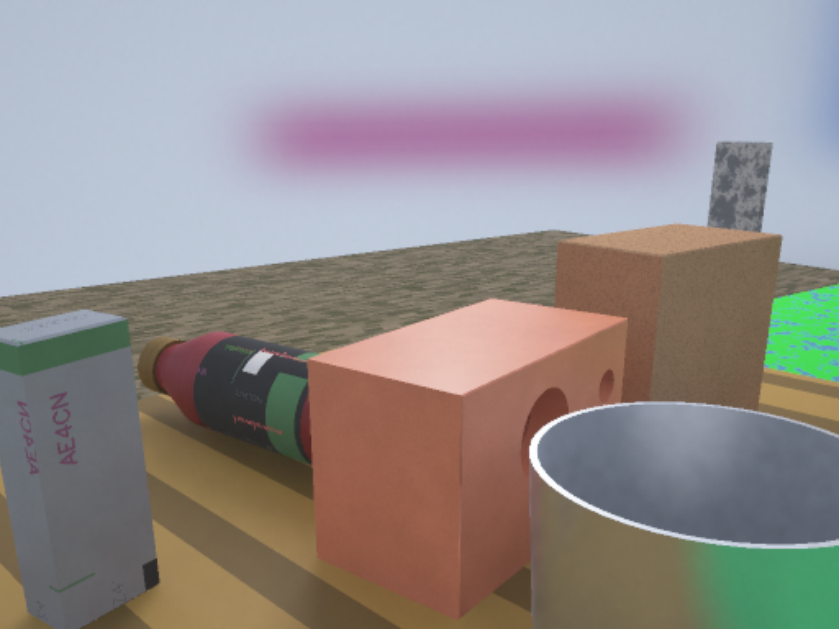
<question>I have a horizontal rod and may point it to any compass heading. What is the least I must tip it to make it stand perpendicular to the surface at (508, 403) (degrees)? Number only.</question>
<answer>0</answer>
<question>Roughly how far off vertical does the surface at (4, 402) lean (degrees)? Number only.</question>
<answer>0</answer>
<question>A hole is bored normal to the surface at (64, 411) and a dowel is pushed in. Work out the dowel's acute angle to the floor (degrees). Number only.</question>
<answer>0</answer>
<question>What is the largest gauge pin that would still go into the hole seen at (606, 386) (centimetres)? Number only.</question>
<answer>1.3</answer>
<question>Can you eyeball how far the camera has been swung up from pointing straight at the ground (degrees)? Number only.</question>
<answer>77</answer>
